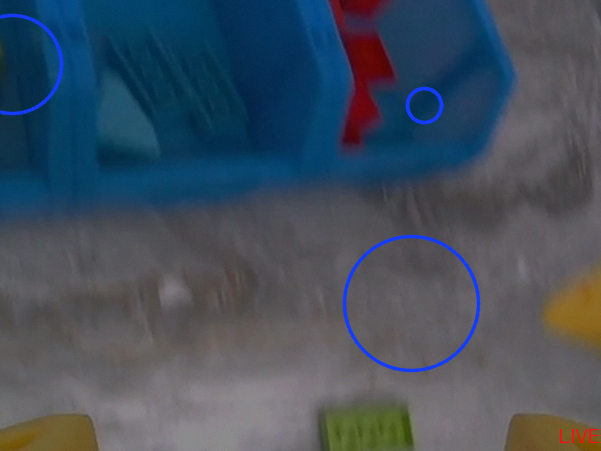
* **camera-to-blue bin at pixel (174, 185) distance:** 0.364 m.
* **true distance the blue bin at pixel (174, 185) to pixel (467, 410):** 0.270 m.
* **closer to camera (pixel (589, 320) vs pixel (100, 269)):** Pixel (589, 320).
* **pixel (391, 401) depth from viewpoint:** 0.435 m.
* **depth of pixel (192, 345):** 0.391 m.
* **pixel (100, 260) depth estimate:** 0.385 m.
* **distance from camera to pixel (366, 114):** 0.489 m.
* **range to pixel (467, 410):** 0.458 m.
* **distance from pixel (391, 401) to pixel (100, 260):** 0.219 m.
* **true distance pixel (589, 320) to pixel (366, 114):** 0.303 m.
